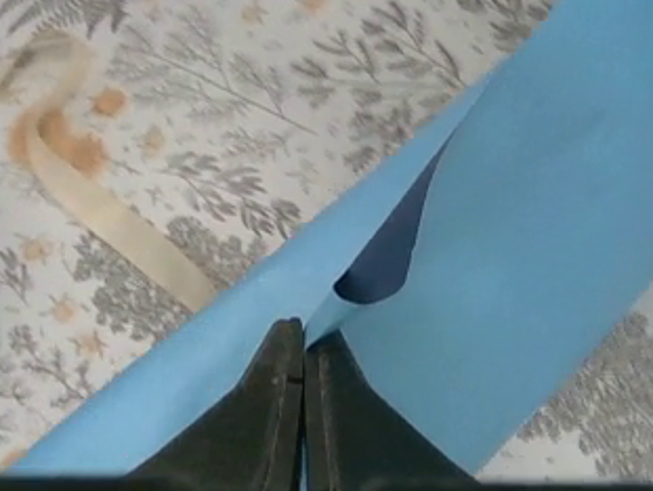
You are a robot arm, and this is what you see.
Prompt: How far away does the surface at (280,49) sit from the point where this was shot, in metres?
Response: 0.500 metres

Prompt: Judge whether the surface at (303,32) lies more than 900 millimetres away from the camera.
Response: nope

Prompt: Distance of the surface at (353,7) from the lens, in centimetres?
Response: 49.2 centimetres

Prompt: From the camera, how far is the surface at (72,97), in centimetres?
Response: 53.7 centimetres

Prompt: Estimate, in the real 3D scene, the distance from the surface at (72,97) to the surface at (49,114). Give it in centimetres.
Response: 1.9 centimetres

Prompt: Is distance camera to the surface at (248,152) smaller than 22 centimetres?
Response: nope

